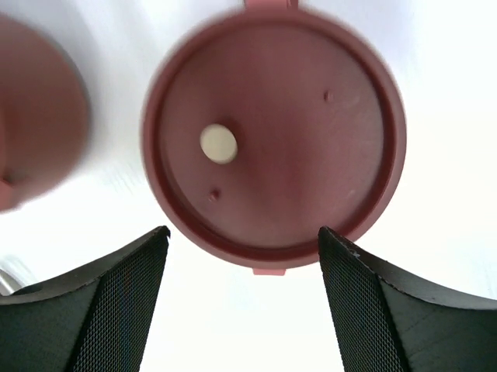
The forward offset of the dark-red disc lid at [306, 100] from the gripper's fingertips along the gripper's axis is 2.5 inches.
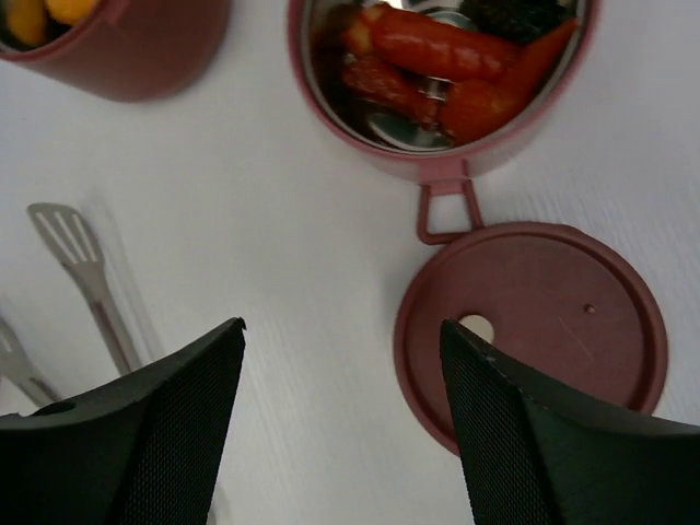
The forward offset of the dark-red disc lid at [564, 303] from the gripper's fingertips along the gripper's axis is 2.2 inches.
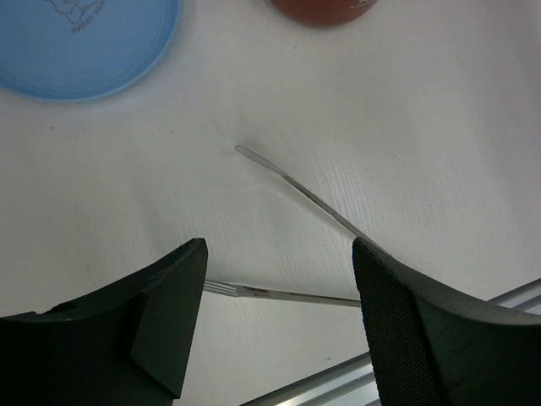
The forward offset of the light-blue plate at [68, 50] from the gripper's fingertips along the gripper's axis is 8.1 inches.
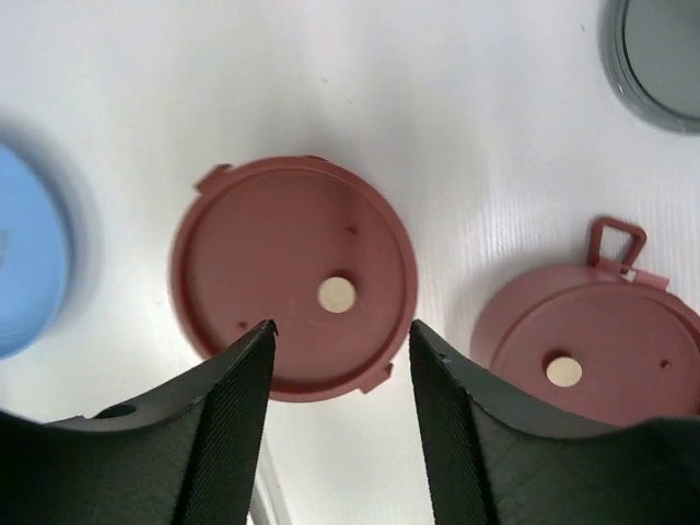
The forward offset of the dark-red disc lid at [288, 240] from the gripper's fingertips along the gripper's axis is 3.6 inches.
